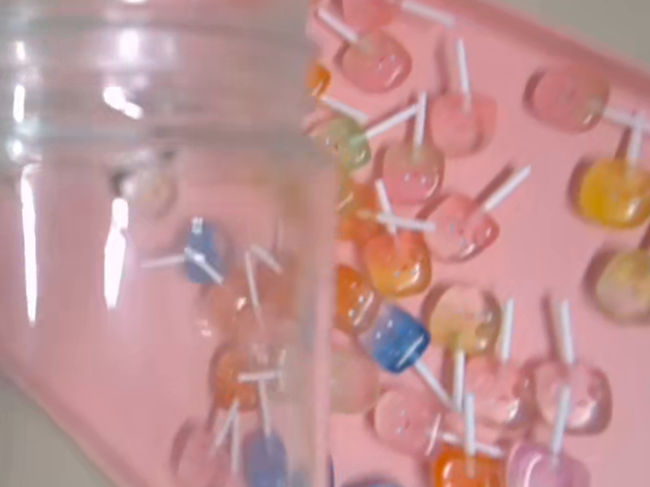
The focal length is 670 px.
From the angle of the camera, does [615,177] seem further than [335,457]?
Yes

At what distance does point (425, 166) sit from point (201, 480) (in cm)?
22.4

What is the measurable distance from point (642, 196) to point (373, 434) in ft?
0.388

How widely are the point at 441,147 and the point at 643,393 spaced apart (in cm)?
9.6

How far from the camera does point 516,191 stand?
0.285m

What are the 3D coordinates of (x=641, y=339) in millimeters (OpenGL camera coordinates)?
(95, -28, -278)

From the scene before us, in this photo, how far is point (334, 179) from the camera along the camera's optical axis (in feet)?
0.908

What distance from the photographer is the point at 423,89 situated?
0.290 metres

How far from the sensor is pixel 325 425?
25.6 cm

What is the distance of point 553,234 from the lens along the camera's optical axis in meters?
0.283

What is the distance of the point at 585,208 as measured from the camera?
284 millimetres

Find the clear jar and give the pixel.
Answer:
[59,253]

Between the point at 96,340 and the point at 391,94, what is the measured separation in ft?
0.783

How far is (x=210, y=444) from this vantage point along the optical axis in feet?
0.232

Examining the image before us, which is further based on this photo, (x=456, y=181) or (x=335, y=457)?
(x=456, y=181)

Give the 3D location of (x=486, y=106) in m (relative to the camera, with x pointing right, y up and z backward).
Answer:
(0.055, 0.049, -0.290)

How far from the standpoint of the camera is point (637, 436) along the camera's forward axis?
273mm
